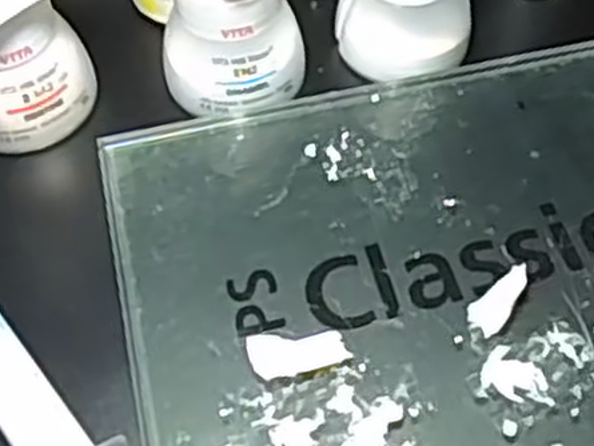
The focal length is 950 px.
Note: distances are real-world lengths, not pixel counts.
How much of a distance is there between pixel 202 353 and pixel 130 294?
3.2 cm

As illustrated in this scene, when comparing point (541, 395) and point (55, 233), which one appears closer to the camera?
point (541, 395)

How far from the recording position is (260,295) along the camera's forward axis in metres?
0.30

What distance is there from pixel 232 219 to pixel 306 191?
26 mm

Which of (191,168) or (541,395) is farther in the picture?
(191,168)

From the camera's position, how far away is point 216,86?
12.77 inches

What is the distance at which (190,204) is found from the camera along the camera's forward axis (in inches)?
12.37

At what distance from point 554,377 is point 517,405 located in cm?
1.4

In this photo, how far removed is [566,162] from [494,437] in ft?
0.34

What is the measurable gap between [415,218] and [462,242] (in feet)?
0.06

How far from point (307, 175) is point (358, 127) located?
0.081ft

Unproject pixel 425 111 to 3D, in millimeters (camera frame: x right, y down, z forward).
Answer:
(45, -39, 326)

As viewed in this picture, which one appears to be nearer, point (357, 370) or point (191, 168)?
point (357, 370)

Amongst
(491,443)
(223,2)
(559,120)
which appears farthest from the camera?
(559,120)

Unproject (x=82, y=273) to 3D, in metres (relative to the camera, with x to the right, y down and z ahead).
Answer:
(-0.070, 0.016, 0.318)

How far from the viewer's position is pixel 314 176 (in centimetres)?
31.6

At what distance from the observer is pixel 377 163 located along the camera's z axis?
314mm

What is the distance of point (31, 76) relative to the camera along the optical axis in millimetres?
311

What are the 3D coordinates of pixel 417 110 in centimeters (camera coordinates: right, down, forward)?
(4.2, -3.9, 32.6)

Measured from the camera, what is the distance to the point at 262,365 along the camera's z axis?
0.909ft

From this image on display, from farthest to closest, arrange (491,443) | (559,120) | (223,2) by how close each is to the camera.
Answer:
(559,120)
(223,2)
(491,443)

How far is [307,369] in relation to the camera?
0.28 meters

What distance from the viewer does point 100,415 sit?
0.898 feet
